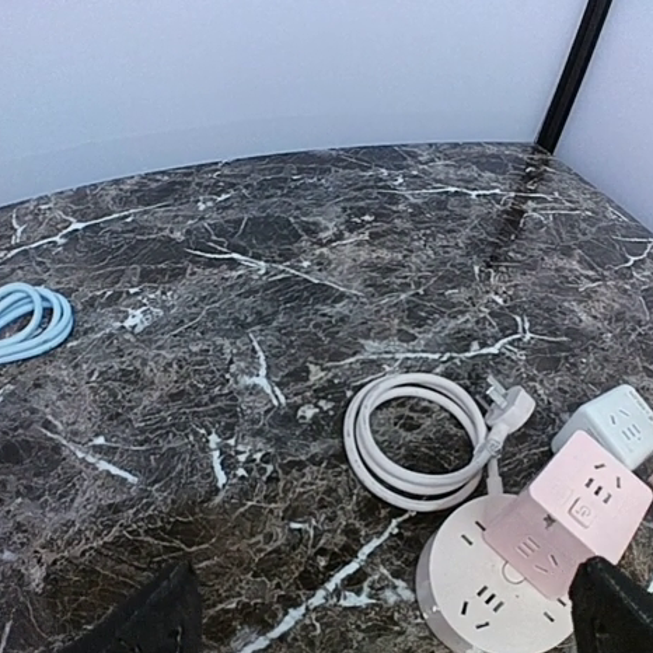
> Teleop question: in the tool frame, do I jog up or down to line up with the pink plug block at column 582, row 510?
Down
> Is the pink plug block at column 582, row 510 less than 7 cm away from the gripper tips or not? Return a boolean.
False
